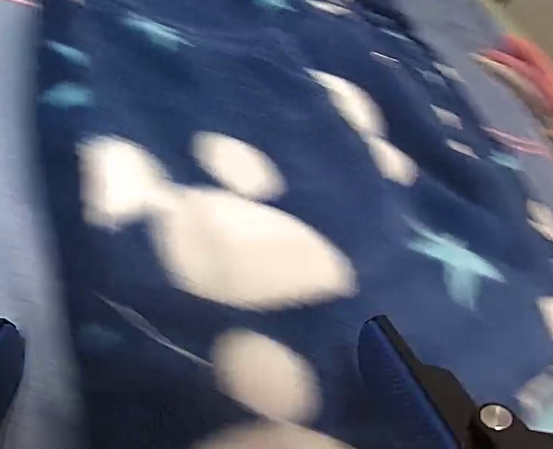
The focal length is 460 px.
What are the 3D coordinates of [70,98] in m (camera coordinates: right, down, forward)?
(-0.068, -0.042, 0.141)

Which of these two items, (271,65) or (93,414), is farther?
(271,65)

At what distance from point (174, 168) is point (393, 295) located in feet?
0.284

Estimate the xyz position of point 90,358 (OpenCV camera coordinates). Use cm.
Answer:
(-4.5, 3.4, 10.6)

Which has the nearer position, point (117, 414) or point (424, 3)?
point (117, 414)

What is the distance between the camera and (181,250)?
4.93 inches

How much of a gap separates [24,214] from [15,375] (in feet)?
0.163

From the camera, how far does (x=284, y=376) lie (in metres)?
0.120

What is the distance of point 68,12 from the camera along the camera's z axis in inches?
6.43

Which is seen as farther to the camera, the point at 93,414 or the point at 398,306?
the point at 398,306

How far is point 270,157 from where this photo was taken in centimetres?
17.2

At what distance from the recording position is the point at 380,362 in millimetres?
105

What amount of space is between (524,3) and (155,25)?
1.604m

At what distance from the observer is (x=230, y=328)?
4.73 inches

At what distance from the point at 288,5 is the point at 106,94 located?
0.191 metres

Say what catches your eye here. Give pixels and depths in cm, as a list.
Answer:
- fleece (238, 175): 15.6 cm

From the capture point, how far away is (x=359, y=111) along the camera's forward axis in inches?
9.32

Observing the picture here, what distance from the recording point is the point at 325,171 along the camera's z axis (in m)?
0.183
